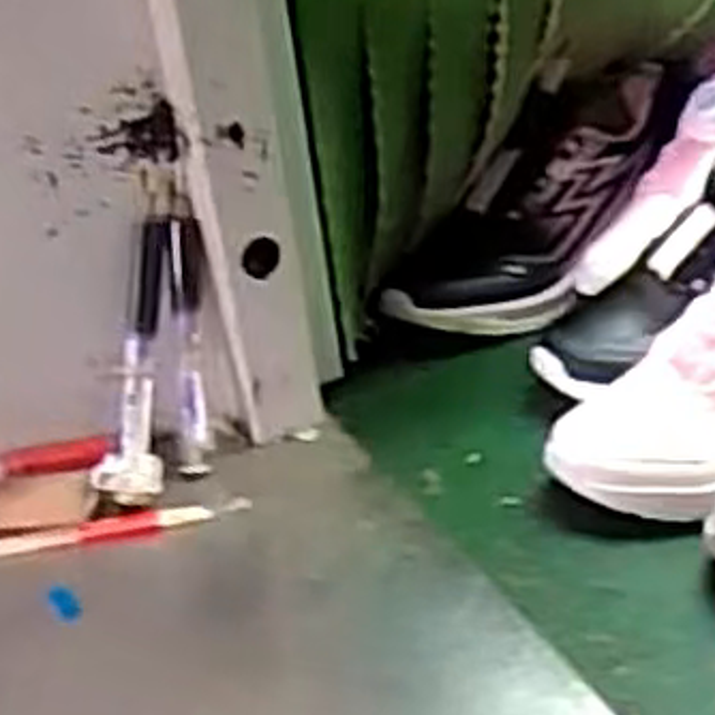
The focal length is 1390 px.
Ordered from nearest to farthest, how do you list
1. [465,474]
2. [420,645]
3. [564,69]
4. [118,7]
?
[420,645] < [118,7] < [465,474] < [564,69]

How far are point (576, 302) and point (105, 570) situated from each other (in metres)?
0.327

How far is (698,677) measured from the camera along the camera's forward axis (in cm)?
58.7

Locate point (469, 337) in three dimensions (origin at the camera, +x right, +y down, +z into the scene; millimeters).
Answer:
(68, -12, 845)

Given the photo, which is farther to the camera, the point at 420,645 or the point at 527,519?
the point at 527,519

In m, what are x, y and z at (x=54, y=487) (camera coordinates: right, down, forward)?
(-0.154, 0.066, 0.704)

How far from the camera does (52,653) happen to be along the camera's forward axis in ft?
2.080

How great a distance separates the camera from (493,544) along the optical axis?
700mm

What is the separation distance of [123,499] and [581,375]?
0.837 ft

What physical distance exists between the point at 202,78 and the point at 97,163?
0.222 ft

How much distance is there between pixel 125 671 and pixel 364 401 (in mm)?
235

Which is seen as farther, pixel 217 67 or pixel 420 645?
pixel 217 67

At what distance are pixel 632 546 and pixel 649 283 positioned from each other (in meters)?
0.166

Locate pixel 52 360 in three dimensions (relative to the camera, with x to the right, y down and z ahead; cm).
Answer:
(-15.5, 0.2, 70.2)

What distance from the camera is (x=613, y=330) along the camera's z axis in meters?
0.773

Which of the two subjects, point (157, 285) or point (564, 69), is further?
point (564, 69)

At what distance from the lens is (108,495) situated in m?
0.697

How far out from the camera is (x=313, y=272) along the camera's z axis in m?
0.765

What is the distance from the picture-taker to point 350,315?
0.834m

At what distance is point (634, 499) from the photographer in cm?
68.6

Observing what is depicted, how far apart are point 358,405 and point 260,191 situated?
6.15 inches

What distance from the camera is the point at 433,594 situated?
24.35 inches

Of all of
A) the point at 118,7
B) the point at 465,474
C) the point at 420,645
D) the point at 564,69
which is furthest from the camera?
the point at 564,69
